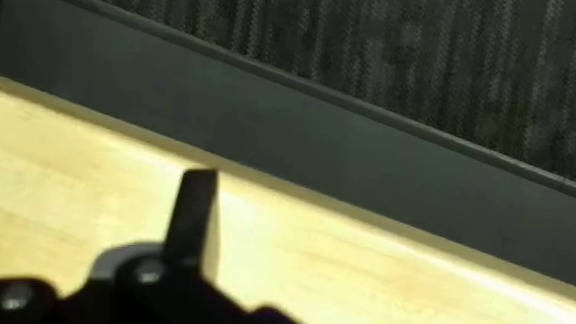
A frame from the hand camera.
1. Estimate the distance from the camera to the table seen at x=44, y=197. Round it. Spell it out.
Thirty-five centimetres
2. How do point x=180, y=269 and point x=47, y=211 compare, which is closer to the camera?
Point x=180, y=269
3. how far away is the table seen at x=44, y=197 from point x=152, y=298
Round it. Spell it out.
Twenty-six centimetres
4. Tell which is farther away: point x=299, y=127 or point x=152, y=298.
Point x=299, y=127
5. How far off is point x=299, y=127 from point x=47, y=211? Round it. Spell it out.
Ninety-five centimetres
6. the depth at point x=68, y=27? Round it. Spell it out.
One hundred thirty-one centimetres
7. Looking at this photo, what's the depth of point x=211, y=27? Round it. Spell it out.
One hundred thirty-four centimetres
